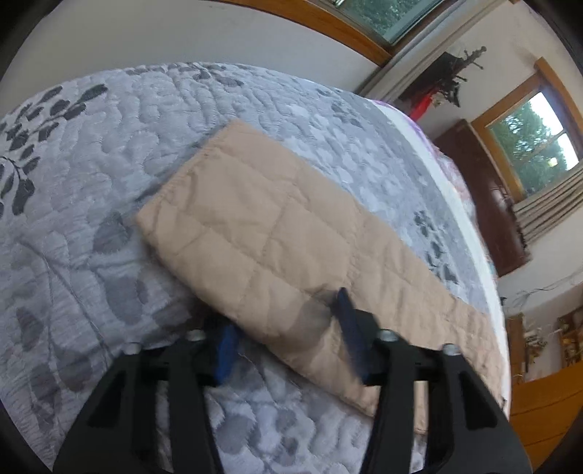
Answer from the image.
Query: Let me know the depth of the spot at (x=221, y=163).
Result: ~155 mm.
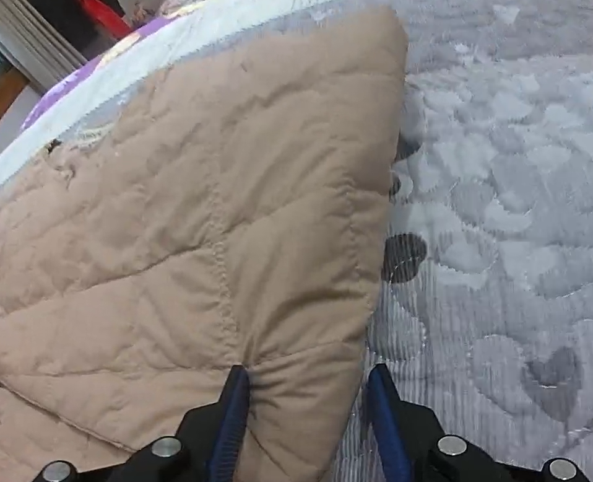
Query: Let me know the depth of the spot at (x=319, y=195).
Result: ~127 mm.
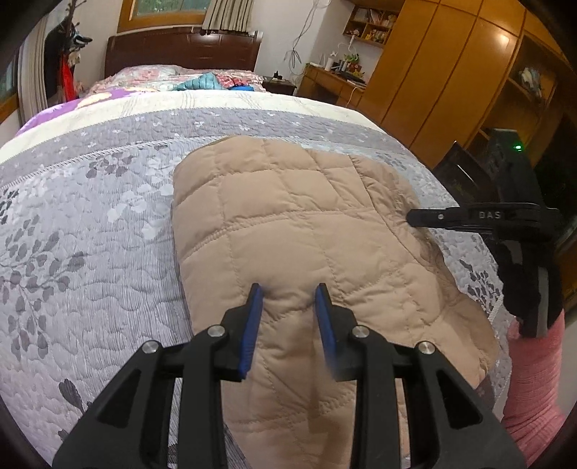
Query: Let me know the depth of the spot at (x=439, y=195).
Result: ~465 mm.
